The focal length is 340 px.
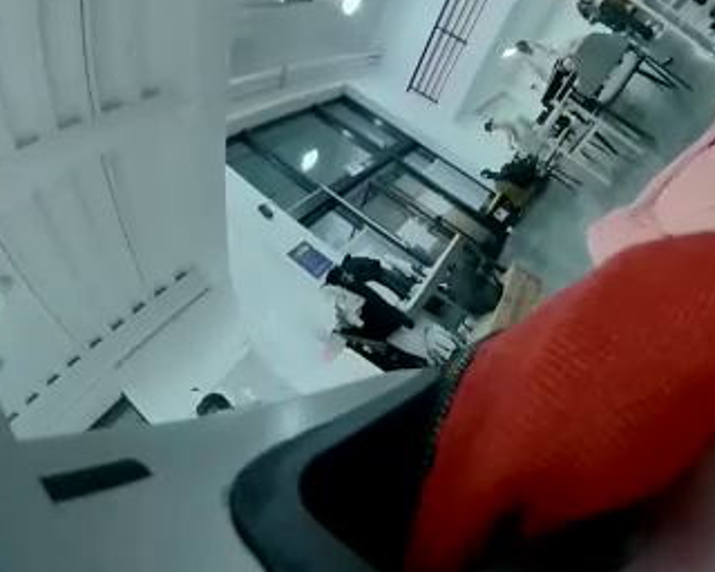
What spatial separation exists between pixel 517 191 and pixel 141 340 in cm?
481.4

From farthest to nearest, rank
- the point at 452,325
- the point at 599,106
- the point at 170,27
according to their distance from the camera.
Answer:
the point at 452,325
the point at 599,106
the point at 170,27

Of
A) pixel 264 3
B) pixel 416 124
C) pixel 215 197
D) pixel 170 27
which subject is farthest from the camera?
pixel 416 124

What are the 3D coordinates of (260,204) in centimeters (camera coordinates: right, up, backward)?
(-114.0, 89.7, -388.0)

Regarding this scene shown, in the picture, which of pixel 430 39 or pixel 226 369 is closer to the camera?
pixel 226 369

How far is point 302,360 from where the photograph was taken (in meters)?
2.95

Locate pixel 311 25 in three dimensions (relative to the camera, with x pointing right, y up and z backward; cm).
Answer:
(-96.9, 410.6, -456.6)

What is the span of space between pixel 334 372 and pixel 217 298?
1276 mm

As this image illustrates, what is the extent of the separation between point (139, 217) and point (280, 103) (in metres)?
3.64

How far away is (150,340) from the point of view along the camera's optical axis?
2847 mm

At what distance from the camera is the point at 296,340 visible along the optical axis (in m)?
3.06

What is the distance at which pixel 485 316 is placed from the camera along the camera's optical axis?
2313mm

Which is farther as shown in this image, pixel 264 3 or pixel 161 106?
pixel 264 3

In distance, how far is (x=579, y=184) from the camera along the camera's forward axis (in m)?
2.84

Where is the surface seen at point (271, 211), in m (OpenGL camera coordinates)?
(-1.001, 0.822, -3.873)

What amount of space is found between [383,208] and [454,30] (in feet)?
11.27

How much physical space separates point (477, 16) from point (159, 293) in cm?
582.4

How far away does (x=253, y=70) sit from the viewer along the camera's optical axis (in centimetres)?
462.5

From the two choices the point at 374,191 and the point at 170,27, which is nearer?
the point at 170,27

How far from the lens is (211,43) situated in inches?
59.18

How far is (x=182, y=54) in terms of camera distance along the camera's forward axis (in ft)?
4.92

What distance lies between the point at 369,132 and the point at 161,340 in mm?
4473

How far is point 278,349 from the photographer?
2.97m
